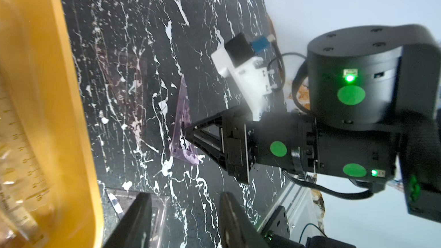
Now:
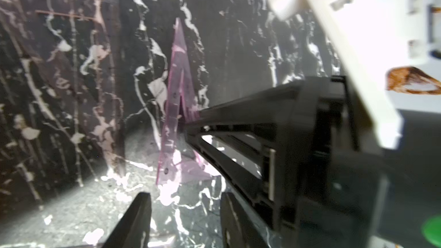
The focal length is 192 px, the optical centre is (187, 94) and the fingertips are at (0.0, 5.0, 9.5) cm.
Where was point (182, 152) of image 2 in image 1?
[174, 144]
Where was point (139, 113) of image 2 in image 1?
[153, 118]
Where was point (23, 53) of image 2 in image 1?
[106, 81]
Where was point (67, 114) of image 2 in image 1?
[121, 113]
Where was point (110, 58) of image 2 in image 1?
[141, 87]
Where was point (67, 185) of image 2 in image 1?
[117, 151]
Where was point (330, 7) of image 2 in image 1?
[238, 74]
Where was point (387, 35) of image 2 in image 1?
[257, 82]
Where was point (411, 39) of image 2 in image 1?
[265, 84]
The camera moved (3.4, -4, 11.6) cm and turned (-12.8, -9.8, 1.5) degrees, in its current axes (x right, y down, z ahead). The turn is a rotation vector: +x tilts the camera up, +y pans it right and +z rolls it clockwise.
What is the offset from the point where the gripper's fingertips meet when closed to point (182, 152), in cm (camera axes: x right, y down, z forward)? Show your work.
Same point in image 1: (174, 144)
Lens distortion: small
Without the rotation = (174, 144) rotated by (12.8, 9.8, -1.5) degrees = (208, 100)
Disparity in y = 100 - 152 = -52 px
Pixels from centre = 100 - 94 = 6 px
Depth = (focal length * move down - pixels from centre * move ahead) / disparity = (192 * (-4) - 6 * 11.6) / (-52) = (-768 - 69.6) / (-52) = -837.6 / (-52) = 16.1 cm
Right of the camera: about -0.4 cm
Down from the camera: about 4.6 cm
Offset = (right, down, depth) - fingertips = (-0.4, 4.6, 16.1) - (0.0, 5.0, 9.5) = (-0.4, -0.4, 6.6) cm
Would closing now pinch that exact spot? no
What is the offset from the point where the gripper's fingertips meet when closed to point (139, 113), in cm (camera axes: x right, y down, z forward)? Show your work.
Same point in image 1: (153, 118)
Lens distortion: small
Without the rotation = (153, 118) rotated by (12.8, 9.8, -1.5) degrees = (186, 75)
Disparity in x = 186 - 139 = 47 px
Pixels from centre = 186 - 187 = -1 px
Depth = (focal length * move right - pixels from centre * move ahead) / disparity = (192 * 3.4 - (-1) * 11.6) / 47 = (652.8 - (-11.6)) / 47 = 664.4 / 47 = 14.1 cm
Right of the camera = (x - centre x) * depth / focal length = (139 - 187) * 14.1 / 192 = -3.5 cm
Down from the camera = (y - centre y) * depth / focal length = (113 - 94) * 14.1 / 192 = 1.4 cm
Offset = (right, down, depth) - fingertips = (-3.5, 1.4, 14.1) - (0.0, 5.0, 9.5) = (-3.5, -3.6, 4.6) cm
Would closing now pinch that exact spot? no
